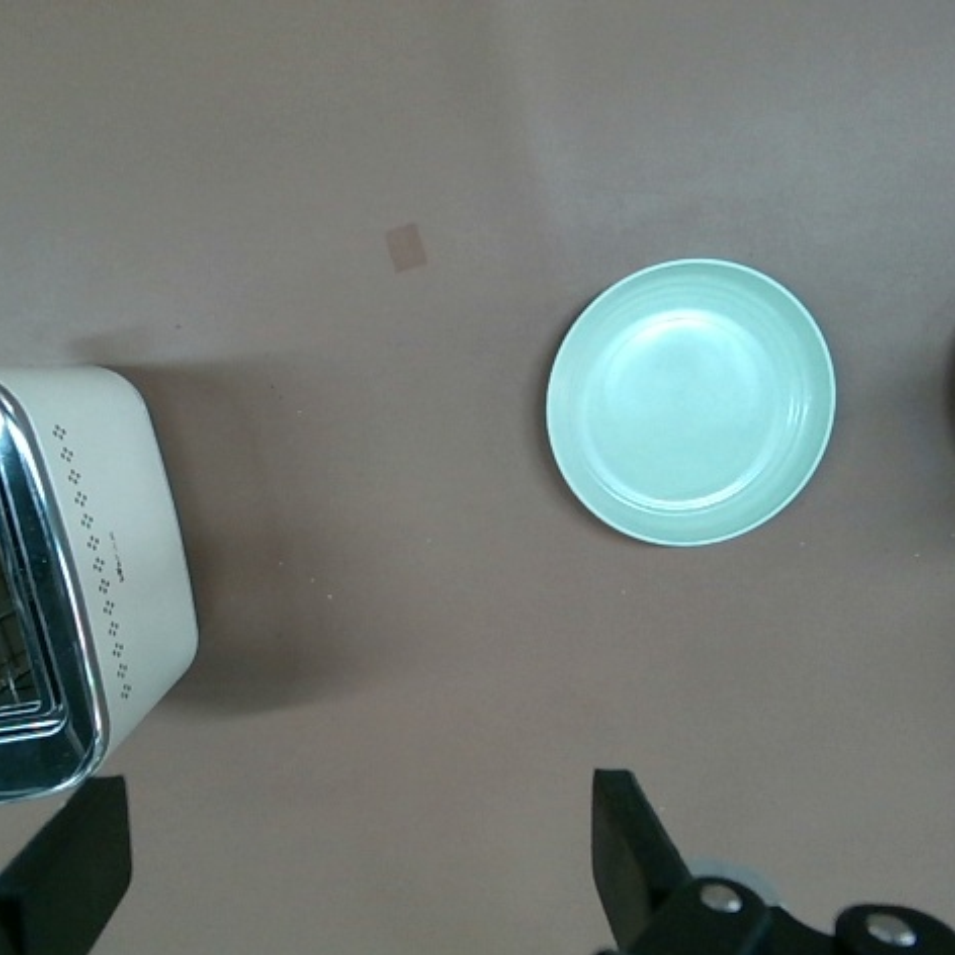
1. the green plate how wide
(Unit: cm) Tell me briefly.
Something like 19.9 cm.
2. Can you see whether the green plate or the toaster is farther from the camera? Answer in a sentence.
The farther one is the green plate.
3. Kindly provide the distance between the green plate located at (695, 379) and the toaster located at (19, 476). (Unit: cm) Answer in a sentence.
It comes to 43.8 cm.
